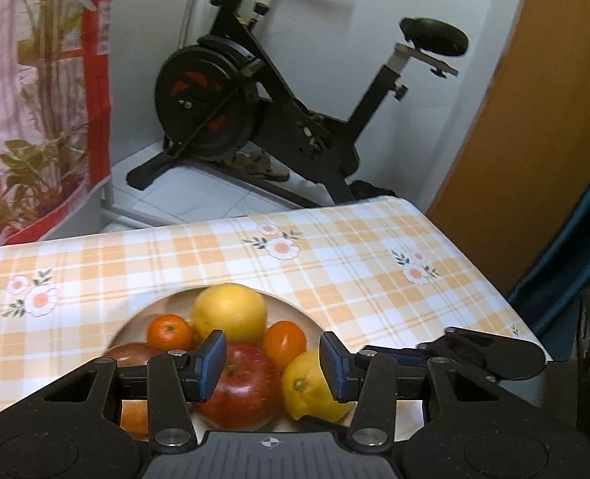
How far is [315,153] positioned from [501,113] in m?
0.638

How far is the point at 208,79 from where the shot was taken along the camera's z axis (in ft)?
3.540

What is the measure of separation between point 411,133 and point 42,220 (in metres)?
1.266

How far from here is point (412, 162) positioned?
1.288 m

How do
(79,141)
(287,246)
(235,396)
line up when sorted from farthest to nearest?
1. (79,141)
2. (287,246)
3. (235,396)

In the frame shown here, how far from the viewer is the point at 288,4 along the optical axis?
3.592 ft

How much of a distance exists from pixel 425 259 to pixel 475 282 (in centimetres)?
8.6

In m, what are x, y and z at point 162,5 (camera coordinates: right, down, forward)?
(-0.512, -0.970, 1.044)

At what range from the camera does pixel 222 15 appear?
0.941 meters

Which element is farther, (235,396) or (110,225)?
(110,225)

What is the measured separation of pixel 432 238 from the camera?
481 mm

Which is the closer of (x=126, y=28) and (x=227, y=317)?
(x=227, y=317)

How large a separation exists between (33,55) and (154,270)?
562 mm

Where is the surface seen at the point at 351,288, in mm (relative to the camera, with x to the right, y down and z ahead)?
(62, 53, 361)

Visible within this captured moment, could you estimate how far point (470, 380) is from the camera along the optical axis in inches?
3.10

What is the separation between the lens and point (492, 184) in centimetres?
66.2

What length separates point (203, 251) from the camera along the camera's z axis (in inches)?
13.90

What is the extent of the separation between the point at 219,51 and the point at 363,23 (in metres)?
0.539

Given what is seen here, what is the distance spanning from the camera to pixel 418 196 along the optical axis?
1.343m

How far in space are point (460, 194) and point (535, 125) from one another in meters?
0.253

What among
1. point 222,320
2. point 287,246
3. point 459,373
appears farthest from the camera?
point 287,246

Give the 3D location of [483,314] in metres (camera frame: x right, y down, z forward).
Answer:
(0.247, 0.093, 0.378)

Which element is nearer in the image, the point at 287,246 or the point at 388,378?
the point at 388,378
